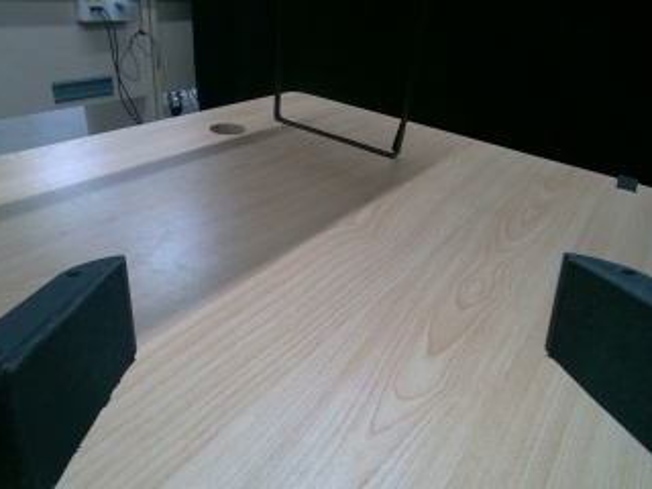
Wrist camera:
Of the two, point (324, 164) and point (249, 369), which one is farther back?

point (324, 164)

Depth check: which is nearer the camera, point (581, 210) or point (333, 19)?

point (581, 210)

Can you measure point (180, 170) to point (249, 369)? Use mm. Just the number.

322

Can you tell how far point (180, 170) is from the camera? Use mm. Just the number.

520

Estimate the camera's range to point (314, 398). Use mm. Just the number.

264

what is distance between point (581, 210) and point (467, 161)
Use mm. Just the number.

167

